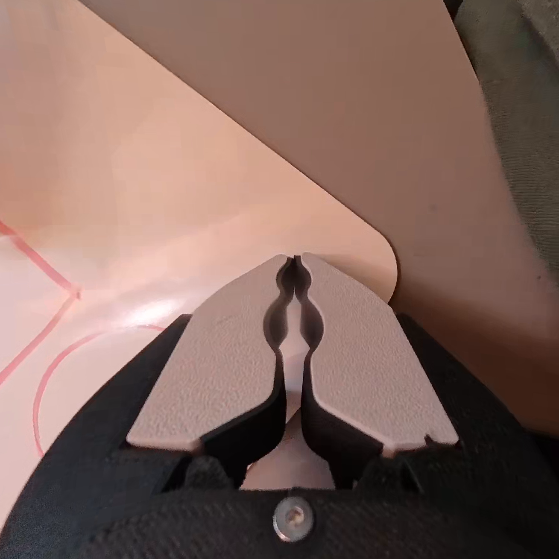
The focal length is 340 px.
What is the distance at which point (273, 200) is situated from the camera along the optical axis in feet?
0.500

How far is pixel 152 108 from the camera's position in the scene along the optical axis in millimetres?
166

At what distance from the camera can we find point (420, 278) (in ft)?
0.458

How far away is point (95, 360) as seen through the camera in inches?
6.52

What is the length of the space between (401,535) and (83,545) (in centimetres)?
4.4

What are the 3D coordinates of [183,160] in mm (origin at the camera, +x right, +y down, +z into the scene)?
(-43, -55, 162)

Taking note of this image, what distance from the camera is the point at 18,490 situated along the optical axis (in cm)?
17.1

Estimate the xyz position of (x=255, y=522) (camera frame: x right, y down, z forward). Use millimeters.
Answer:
(-3, 35, 49)

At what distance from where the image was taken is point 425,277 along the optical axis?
5.48 inches

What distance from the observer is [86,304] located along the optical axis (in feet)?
0.551

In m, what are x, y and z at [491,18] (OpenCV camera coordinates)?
(0.086, -0.106, 0.135)

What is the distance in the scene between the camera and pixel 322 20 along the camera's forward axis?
152 mm

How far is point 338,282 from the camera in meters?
0.109
